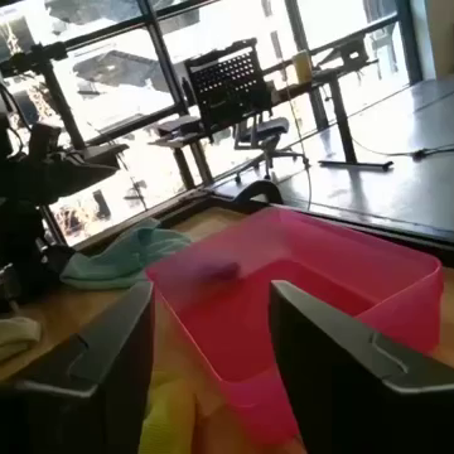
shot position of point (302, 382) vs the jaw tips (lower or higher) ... lower
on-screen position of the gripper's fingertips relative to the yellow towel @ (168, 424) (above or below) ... above
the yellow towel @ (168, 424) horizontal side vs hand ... left
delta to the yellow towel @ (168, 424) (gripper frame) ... 1.5 cm left, 19.8 cm down, 14.8 cm forward
